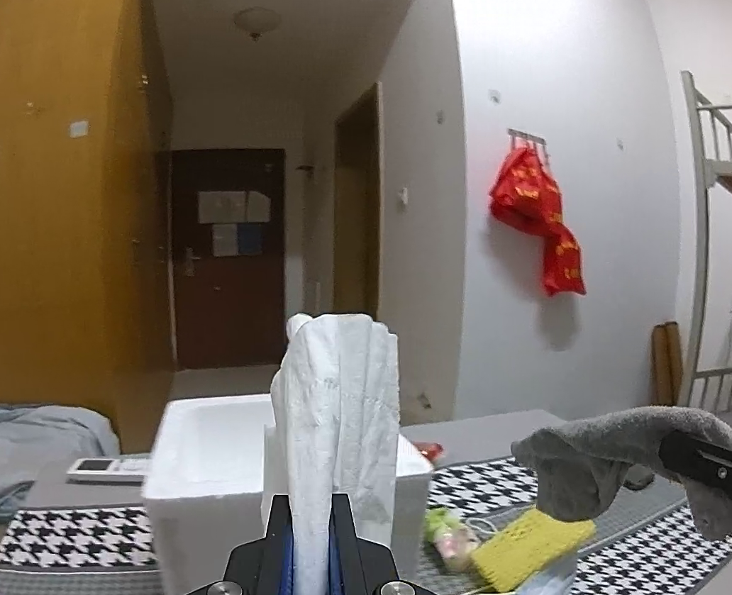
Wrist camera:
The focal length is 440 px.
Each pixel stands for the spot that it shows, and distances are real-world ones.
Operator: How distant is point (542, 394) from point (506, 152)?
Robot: 1042 mm
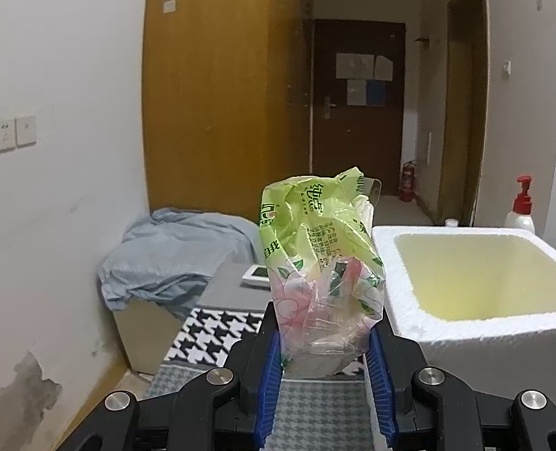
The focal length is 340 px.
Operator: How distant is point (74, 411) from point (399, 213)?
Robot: 3113 mm
